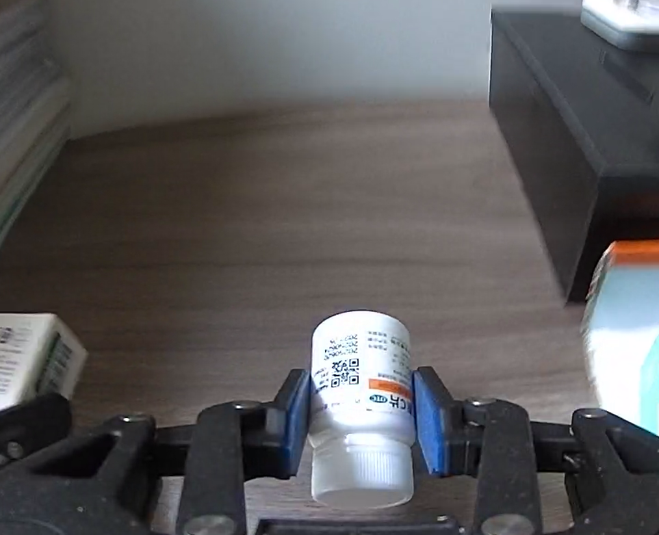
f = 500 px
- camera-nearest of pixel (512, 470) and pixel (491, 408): pixel (512, 470)
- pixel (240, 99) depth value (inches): 15.9
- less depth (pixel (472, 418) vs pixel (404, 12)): pixel (472, 418)
